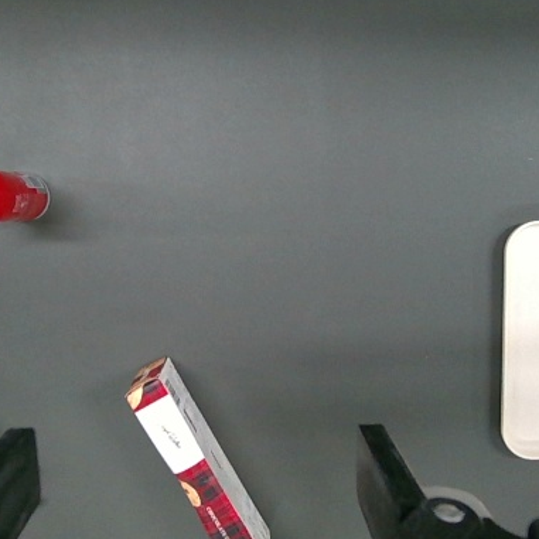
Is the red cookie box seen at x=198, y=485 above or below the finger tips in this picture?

below

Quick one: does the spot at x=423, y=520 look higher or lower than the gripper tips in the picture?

lower

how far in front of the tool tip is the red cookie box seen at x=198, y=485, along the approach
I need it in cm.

34.2

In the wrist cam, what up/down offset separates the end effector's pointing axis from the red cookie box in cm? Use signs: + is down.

23.8

